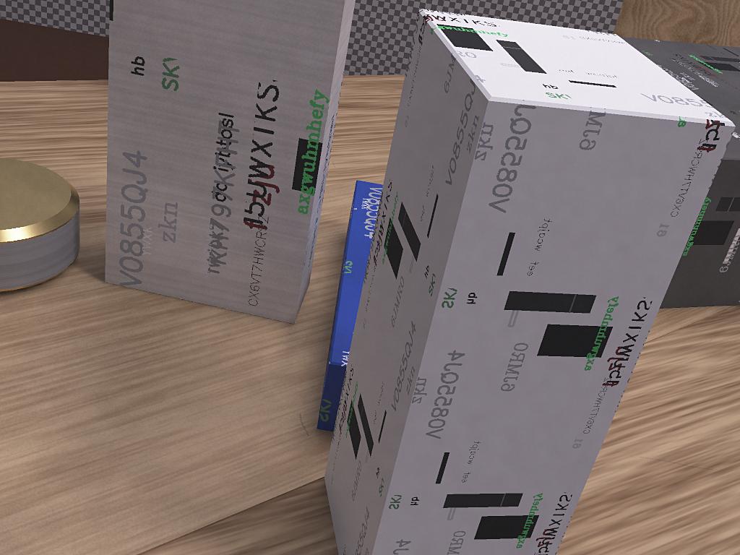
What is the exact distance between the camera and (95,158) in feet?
1.813

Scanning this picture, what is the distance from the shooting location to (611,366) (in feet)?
0.808

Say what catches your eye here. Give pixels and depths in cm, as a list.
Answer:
- box (509, 282): 22.3 cm

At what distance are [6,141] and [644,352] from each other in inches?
16.15

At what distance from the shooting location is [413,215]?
0.246m

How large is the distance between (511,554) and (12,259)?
0.863 ft

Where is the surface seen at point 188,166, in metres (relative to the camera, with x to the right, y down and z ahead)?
(-0.083, -0.051, 0.397)

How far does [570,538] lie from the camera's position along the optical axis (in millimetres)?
345

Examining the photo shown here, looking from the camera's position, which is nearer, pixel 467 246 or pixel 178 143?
pixel 467 246

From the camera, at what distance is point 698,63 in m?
0.625

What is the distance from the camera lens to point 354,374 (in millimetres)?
307

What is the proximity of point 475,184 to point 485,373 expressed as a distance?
59 mm

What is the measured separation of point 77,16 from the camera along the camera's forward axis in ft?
9.623

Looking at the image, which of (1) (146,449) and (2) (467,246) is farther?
(1) (146,449)

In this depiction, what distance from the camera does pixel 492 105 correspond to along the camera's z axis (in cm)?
19.5

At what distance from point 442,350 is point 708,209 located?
0.999 ft

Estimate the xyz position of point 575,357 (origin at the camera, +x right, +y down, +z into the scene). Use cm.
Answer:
(5.7, 2.2, 24.2)
